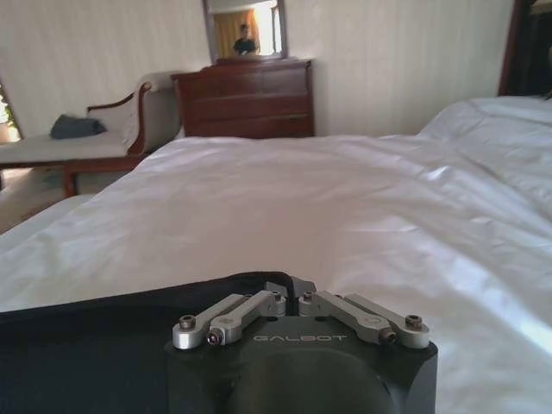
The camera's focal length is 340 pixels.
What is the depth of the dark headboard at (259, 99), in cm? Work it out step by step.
Physical span ≈ 112.4 cm
Endpoints: (179, 104), (312, 97)
Span in pixels = √((312 - 179)² + (104 - 97)²) = 133 px
Depth = focal length × physical span / span in pixels = 340 × 112.4 / 133 = 287.3 cm
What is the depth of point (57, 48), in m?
3.320
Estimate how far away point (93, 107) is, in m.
3.472
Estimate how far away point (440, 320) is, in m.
0.421
